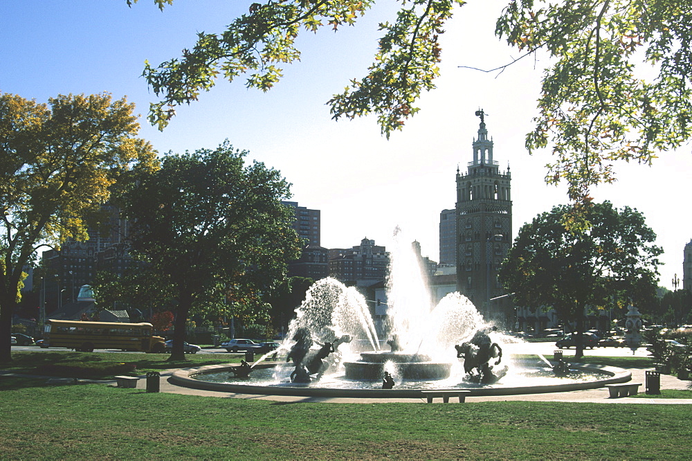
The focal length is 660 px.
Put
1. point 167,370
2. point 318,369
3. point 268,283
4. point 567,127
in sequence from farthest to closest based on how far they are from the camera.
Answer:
point 268,283 > point 167,370 > point 318,369 > point 567,127

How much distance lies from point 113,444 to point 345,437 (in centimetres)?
399

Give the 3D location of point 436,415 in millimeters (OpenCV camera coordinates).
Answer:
(1942, 3981, 14094)

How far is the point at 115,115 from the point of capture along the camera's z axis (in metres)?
33.6

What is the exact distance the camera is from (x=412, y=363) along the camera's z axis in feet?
77.4

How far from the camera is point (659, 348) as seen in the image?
2352cm

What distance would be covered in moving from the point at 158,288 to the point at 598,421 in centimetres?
3034

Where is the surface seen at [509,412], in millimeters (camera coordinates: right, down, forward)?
(3568, 3976, 14289)

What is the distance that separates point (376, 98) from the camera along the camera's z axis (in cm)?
897

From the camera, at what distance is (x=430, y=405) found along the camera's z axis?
15.7m

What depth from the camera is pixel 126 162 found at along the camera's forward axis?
3478 cm

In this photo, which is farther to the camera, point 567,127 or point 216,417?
point 216,417

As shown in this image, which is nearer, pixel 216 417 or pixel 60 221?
pixel 216 417

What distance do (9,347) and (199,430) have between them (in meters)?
24.8

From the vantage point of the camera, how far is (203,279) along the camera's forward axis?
36469 millimetres

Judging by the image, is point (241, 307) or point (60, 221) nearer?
point (60, 221)

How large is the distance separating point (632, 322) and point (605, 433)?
5259cm

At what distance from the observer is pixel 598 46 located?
8992 mm

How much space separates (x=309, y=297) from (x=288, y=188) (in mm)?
7544

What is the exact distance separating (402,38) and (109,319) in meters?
74.5

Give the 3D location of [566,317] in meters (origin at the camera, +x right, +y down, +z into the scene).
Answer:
(16.33, 6.44, 48.56)

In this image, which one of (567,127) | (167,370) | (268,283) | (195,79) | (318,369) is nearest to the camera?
(195,79)

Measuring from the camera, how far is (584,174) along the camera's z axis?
1110 cm
